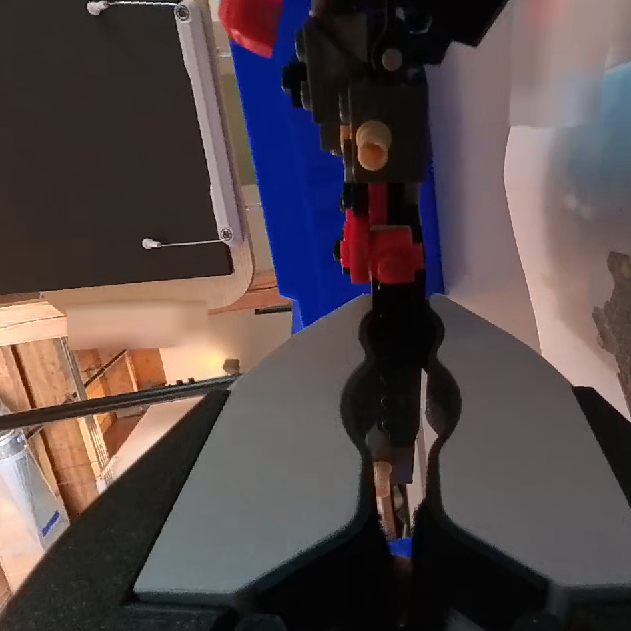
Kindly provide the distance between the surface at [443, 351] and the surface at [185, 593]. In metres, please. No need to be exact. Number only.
0.06

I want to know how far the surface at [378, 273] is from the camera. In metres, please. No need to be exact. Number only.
0.10

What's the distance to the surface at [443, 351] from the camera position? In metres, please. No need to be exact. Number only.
0.10

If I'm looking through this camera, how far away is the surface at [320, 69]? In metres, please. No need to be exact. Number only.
0.10

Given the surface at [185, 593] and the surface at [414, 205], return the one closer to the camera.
surface at [185, 593]

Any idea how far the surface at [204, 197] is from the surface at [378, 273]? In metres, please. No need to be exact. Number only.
0.48

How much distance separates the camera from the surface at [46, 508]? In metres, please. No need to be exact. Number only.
3.57

